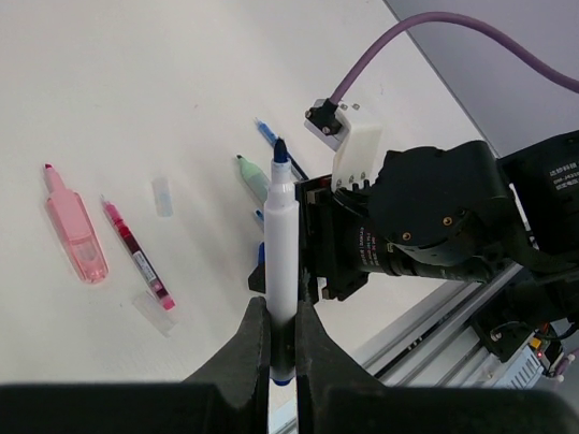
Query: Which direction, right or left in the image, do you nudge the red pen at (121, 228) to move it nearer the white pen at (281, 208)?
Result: right
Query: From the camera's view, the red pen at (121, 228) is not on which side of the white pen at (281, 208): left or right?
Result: right
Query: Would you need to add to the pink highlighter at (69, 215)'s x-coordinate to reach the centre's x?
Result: yes
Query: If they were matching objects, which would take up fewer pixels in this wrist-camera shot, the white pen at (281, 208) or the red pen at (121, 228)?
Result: the red pen
